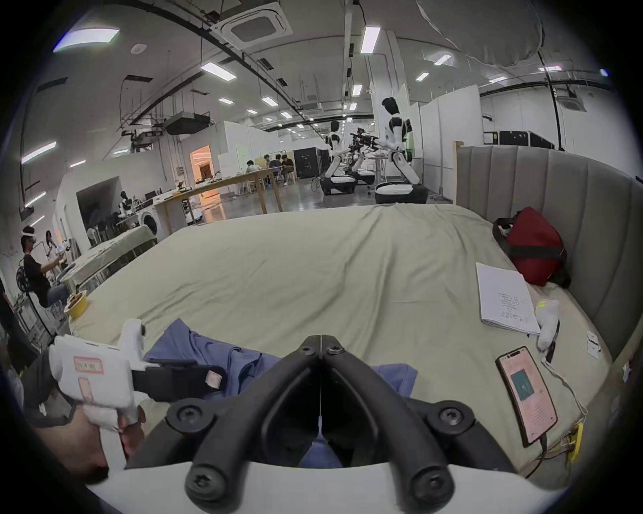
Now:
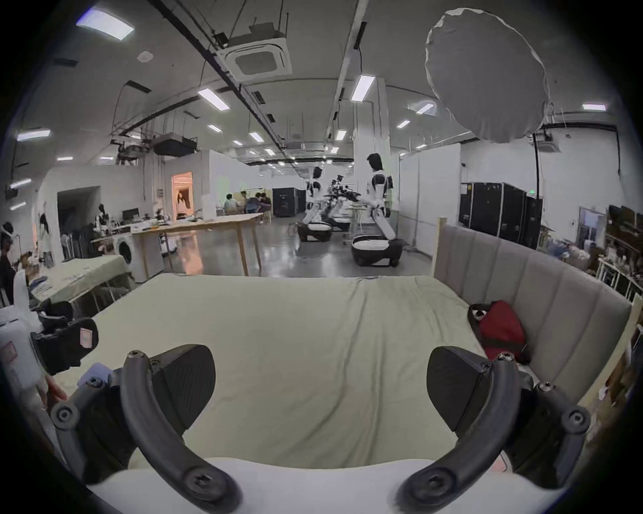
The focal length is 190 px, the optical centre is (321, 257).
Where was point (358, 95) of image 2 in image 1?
[367, 47]
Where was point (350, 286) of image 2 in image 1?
[364, 210]
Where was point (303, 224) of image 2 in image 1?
[326, 178]
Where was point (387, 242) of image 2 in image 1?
[411, 186]
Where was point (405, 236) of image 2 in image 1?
[432, 185]
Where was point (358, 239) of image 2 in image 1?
[381, 185]
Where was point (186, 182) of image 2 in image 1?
[205, 157]
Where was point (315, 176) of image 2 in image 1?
[333, 129]
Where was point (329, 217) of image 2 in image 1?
[352, 170]
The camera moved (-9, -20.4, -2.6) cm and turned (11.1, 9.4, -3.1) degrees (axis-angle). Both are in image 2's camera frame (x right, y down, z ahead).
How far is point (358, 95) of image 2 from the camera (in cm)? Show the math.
Match in image 1: (367, 47)
Lens distortion: too large to triangulate
Depth ≈ 328.9 cm
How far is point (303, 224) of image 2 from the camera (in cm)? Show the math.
Match in image 1: (326, 178)
Lens distortion: small
With the camera's turn undone = (326, 178) rotated by (-11.1, -9.4, 3.1) degrees = (298, 218)
Shift in y = 218 - 224 = -6 px, too small to triangulate
Depth ≈ 393.9 cm
